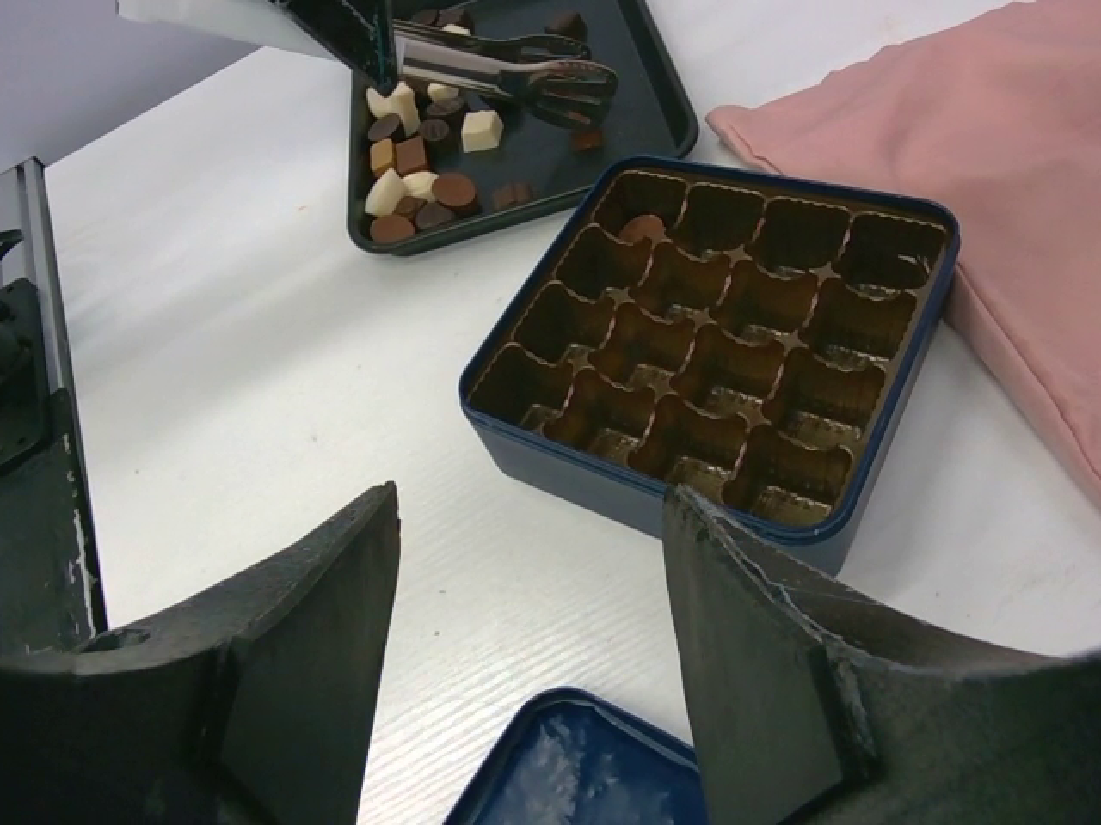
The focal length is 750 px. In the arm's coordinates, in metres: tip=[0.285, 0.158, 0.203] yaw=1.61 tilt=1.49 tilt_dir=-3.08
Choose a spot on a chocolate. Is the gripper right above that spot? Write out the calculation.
Chocolate: pixel (391, 231)
Spot straight below the gripper: (645, 716)
Error right in the picture ≈ -0.142 m
Error up in the picture ≈ 0.313 m
Picture right, in the arm's axes = (cos(yaw), sin(yaw)) = (cos(1.61), sin(1.61)) = (-0.039, 0.999)
Picture up, in the arm's axes = (-sin(yaw), cos(yaw)) = (-0.999, -0.039)
Move = error right · picture right + error up · picture up = -0.142 · (-0.039, 0.999) + 0.313 · (-0.999, -0.039) = (-0.307, -0.154) m
Target = tip + move = (0.285, 0.158) + (-0.307, -0.154) = (-0.022, 0.004) m
Length of the move = √((-0.307)² + (-0.154)²) = 0.343 m
Lined up (within 0.02 m)? 0.343 ≥ 0.02, so no
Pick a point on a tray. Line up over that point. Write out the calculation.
Tray: pixel (699, 360)
Spot straight below the gripper: (645, 716)
Error right in the picture ≈ 0.042 m
Error up in the picture ≈ 0.151 m
Picture right, in the arm's axes = (cos(yaw), sin(yaw)) = (cos(1.61), sin(1.61)) = (-0.039, 0.999)
Picture up, in the arm's axes = (-sin(yaw), cos(yaw)) = (-0.999, -0.039)
Move = error right · picture right + error up · picture up = 0.042 · (-0.039, 0.999) + 0.151 · (-0.999, -0.039) = (-0.152, 0.036) m
Target = tip + move = (0.285, 0.158) + (-0.152, 0.036) = (0.133, 0.194) m
Length of the move = √((-0.152)² + 0.036²) = 0.156 m
Lined up already (within 0.02 m)? 0.156 ≥ 0.02, so no
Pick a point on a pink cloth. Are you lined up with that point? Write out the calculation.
Pink cloth: pixel (1069, 116)
Spot straight below the gripper: (645, 716)
Error right in the picture ≈ 0.243 m
Error up in the picture ≈ 0.267 m
Picture right, in the arm's axes = (cos(yaw), sin(yaw)) = (cos(1.61), sin(1.61)) = (-0.039, 0.999)
Picture up, in the arm's axes = (-sin(yaw), cos(yaw)) = (-0.999, -0.039)
Move = error right · picture right + error up · picture up = 0.243 · (-0.039, 0.999) + 0.267 · (-0.999, -0.039) = (-0.276, 0.232) m
Target = tip + move = (0.285, 0.158) + (-0.276, 0.232) = (0.009, 0.390) m
Length of the move = √((-0.276)² + 0.232²) = 0.361 m
Lined up (within 0.02 m)? 0.361 ≥ 0.02, so no
